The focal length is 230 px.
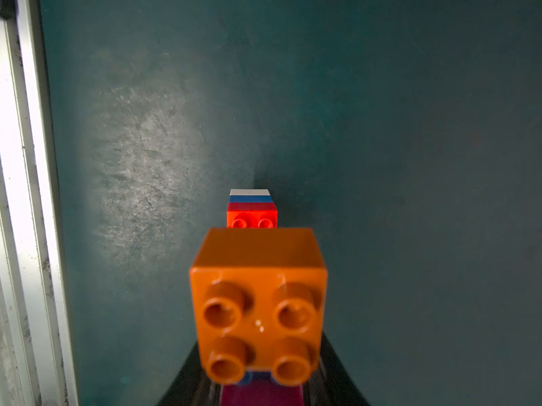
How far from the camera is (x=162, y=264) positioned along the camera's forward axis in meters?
0.24

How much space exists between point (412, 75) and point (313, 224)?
0.17 meters

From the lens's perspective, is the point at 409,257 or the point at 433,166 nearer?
the point at 433,166

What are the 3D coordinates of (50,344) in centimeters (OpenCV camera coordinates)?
(-25.8, 15.4, 24.6)

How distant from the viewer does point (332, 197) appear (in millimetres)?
255

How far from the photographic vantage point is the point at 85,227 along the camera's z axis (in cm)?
22.3

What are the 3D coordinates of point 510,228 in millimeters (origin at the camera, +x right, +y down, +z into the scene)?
(284, 28, 298)

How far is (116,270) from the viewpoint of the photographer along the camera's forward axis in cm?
23.8

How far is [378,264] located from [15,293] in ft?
1.35

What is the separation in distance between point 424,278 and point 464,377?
172 mm

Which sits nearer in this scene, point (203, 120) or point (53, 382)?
point (203, 120)

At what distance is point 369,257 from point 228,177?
186 millimetres

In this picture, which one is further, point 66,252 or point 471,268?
point 471,268

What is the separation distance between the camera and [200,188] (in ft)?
0.76

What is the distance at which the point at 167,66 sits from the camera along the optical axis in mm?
201

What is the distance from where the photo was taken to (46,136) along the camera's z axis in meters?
0.20

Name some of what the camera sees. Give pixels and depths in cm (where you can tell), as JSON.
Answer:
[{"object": "orange brick", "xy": [258, 281], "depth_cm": 5.5}, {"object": "pink brick", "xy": [258, 395]}]

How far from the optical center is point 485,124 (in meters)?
0.26
